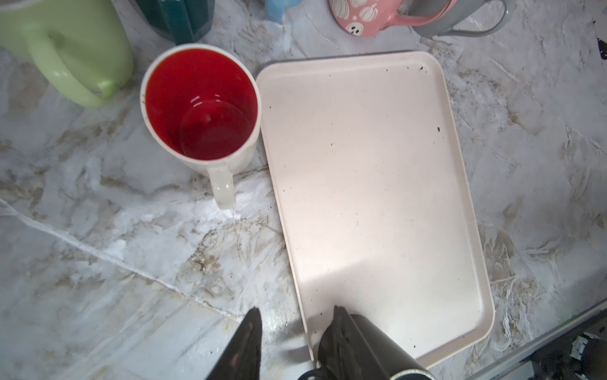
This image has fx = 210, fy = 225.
Prompt: If you traced a finger across the picture starting from its right side, would it hit the handle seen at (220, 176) after the pink ceramic mug seen at (361, 16)?
[A] no
[B] yes
Response: [B]

Prompt: Relative to the pink ceramic mug seen at (361, 16), is a leftward gripper move in the camera view a move toward or away from it?
[A] toward
[B] away from
Response: [B]

Prompt: Reading the photo row by row from the top, which of the pale green mug seen at (68, 36) or the handle would you reach first?
[A] the pale green mug
[B] the handle
Response: [A]

Prompt: So that the arms' paths don't cross, which object should the right-hand arm in the image handle, the handle or the pale green mug seen at (68, 36)?
[A] the pale green mug
[B] the handle
Response: [B]

